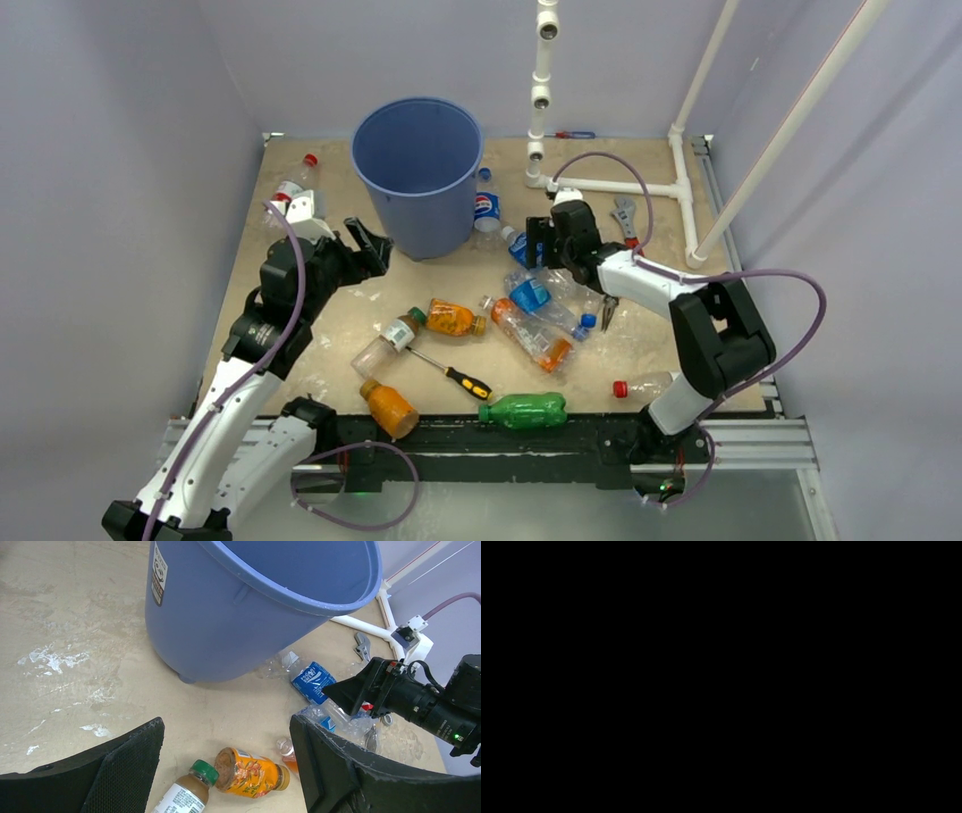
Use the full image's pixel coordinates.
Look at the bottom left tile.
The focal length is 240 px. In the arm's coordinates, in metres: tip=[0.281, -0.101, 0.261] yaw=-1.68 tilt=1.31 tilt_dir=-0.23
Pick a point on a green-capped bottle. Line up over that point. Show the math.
Green-capped bottle: pixel (183, 797)
Spot straight below the gripper: (164, 762)
Gap right in the picture ≈ 0.022 m
Gap up in the picture ≈ -0.045 m
Picture right, in the arm's axes = (cos(yaw), sin(yaw)) = (cos(-1.68), sin(-1.68)) = (-0.109, -0.994)
Picture up, in the arm's axes = (-sin(yaw), cos(yaw)) = (0.994, -0.109)
Move = gap right × picture right + gap up × picture up = 0.022 × (-0.109, -0.994) + (-0.045) × (0.994, -0.109) = (-0.047, -0.017) m
New position = tip + move = (0.281, -0.101) + (-0.047, -0.017) = (0.234, -0.118) m
Length of the move = √((-0.047)² + (-0.017)²) = 0.050 m
Already lined up (within 0.02 m)? 0.050 ≥ 0.02, so no
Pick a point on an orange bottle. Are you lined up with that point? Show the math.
Orange bottle: pixel (252, 773)
Spot straight below the gripper: (164, 762)
Gap right in the picture ≈ 0.113 m
Gap up in the picture ≈ -0.015 m
Picture right, in the arm's axes = (cos(yaw), sin(yaw)) = (cos(-1.68), sin(-1.68)) = (-0.109, -0.994)
Picture up, in the arm's axes = (-sin(yaw), cos(yaw)) = (0.994, -0.109)
Move = gap right × picture right + gap up × picture up = 0.113 × (-0.109, -0.994) + (-0.015) × (0.994, -0.109) = (-0.027, -0.111) m
New position = tip + move = (0.281, -0.101) + (-0.027, -0.111) = (0.254, -0.212) m
Length of the move = √((-0.027)² + (-0.111)²) = 0.114 m
Lined up (within 0.02 m)? 0.114 ≥ 0.02, so no
